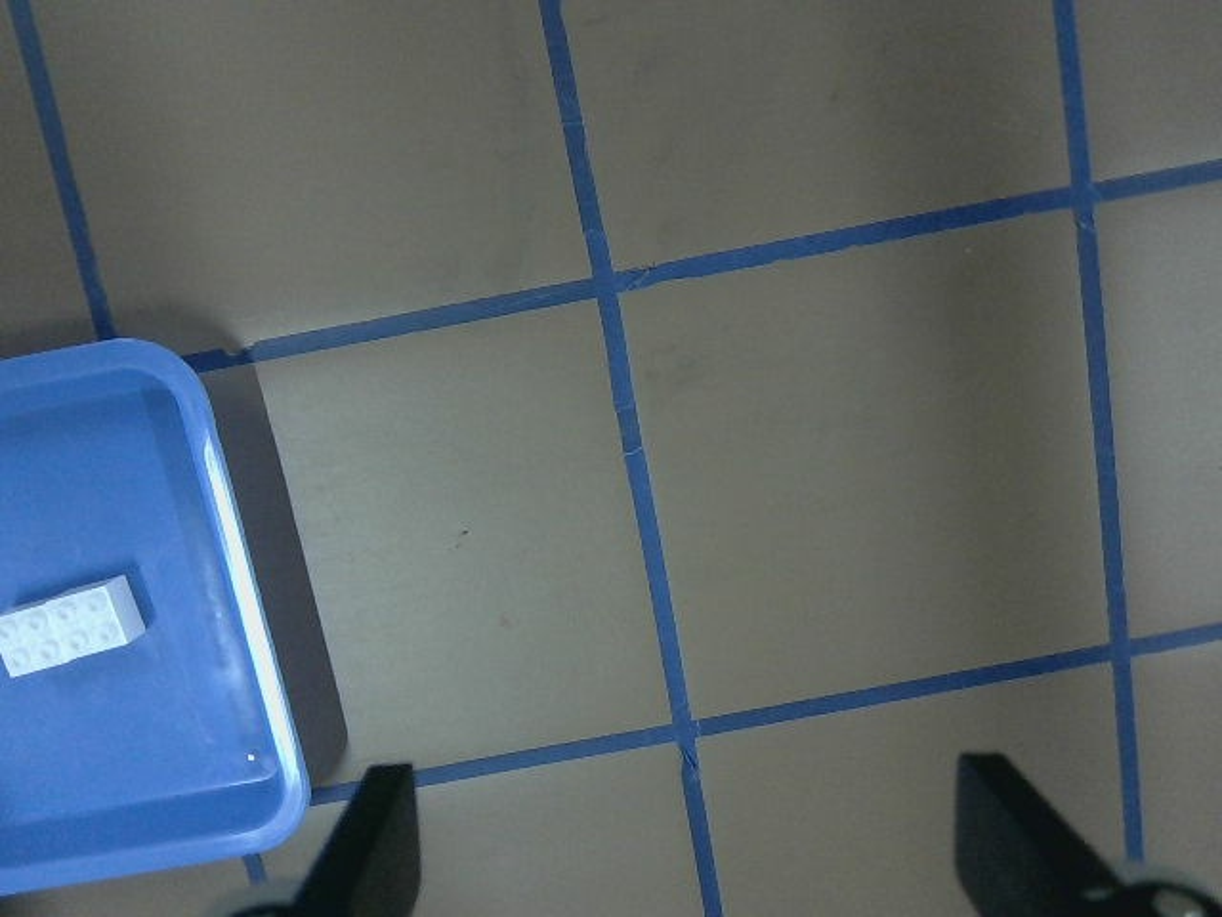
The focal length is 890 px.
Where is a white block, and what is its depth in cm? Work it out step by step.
Location: (90, 619)
Opposite edges: (58, 596), (77, 658)
Span in the image = sqrt((77 - 58)^2 + (658 - 596)^2) = 65 px
Physical span ≈ 3.2 cm
Distance from the camera = focal length * physical span / span in the image = 890 * 3.2 / 65 = 43.8 cm
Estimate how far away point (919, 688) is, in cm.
47.7
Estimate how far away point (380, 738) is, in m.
0.47
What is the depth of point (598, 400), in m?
0.45
